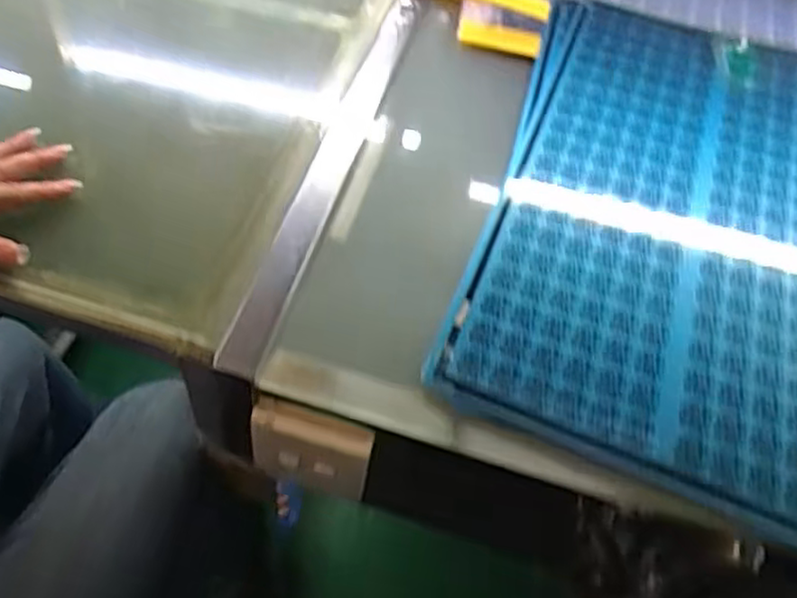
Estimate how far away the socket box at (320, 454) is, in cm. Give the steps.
Endpoints: (250, 431), (368, 467)
Physical size ~ 8.8 cm
Size in the image = sqrt((368 - 250)**2 + (467 - 431)**2) = 123 px
Focal length ~ 700 px
Distance from the camera = focal length * physical size / size in the image = 700 * 8.8 / 123 = 50.1 cm
